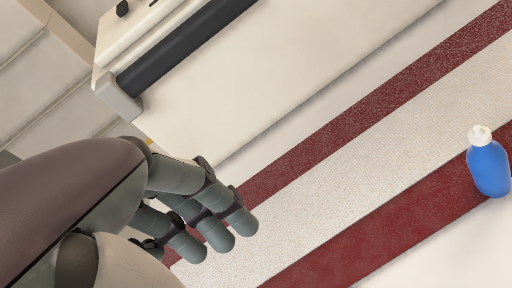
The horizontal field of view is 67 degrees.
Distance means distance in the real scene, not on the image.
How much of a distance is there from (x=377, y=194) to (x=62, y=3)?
2584 mm

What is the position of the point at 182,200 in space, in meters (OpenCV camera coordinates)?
(-0.038, 0.029, 0.202)

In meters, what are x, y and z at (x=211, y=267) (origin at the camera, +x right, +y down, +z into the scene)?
(-0.122, 0.337, 1.058)

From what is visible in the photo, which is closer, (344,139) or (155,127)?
(344,139)

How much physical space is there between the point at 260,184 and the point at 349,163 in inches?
11.01

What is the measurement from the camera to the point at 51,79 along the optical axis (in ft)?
7.907

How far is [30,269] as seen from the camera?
0.066 metres

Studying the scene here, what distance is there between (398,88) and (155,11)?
693 millimetres

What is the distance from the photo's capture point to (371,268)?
2.688ft

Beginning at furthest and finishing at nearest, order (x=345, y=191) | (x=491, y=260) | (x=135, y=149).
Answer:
(x=345, y=191) > (x=491, y=260) > (x=135, y=149)

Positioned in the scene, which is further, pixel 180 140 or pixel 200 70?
pixel 180 140

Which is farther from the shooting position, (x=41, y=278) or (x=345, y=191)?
(x=345, y=191)

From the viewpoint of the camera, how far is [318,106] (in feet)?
4.044

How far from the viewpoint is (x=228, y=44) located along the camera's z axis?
1.086 meters

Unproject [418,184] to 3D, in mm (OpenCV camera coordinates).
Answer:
(367, 91, 875)

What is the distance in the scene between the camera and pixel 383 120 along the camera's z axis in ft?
3.393

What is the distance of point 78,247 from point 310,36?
3.718 feet

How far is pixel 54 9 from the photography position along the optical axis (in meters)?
2.640

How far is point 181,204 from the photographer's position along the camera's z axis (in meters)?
0.203

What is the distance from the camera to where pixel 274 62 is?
1.159 m

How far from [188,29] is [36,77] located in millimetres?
1828

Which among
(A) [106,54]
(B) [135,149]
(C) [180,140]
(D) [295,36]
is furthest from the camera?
(C) [180,140]

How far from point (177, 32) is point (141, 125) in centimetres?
31.7
